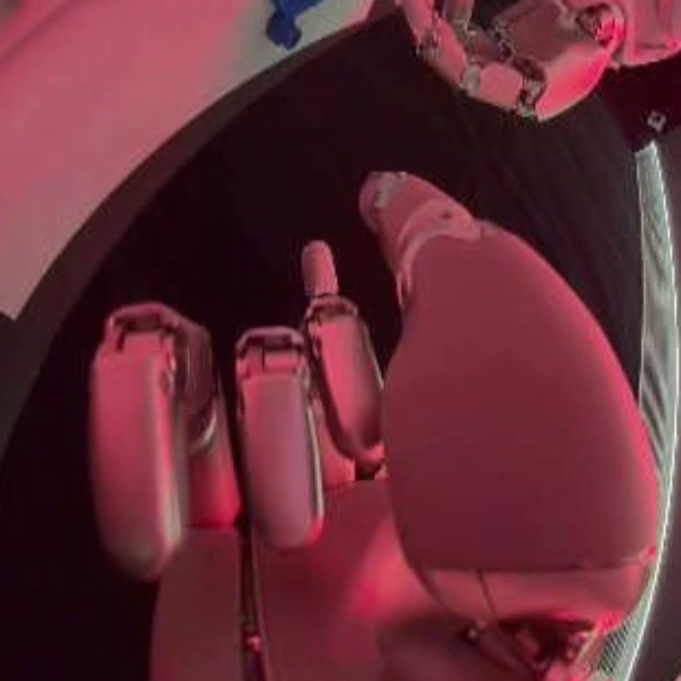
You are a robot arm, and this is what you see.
Q: Could you estimate how far the spot at pixel (x=644, y=144) is from the camera? No need to be exact.
A: Roughly 1477 mm.
Q: Guess how far the spot at pixel (x=201, y=36) is from the lens. No need to be exact.
A: That's 134 mm.
Q: Give the depth of the spot at pixel (x=166, y=146) relative to the camera. No need to be exact.
A: I'd estimate 184 mm.
Q: Give the depth of the spot at pixel (x=369, y=14) relative to the camera. No need to be exact.
A: It's 274 mm away.
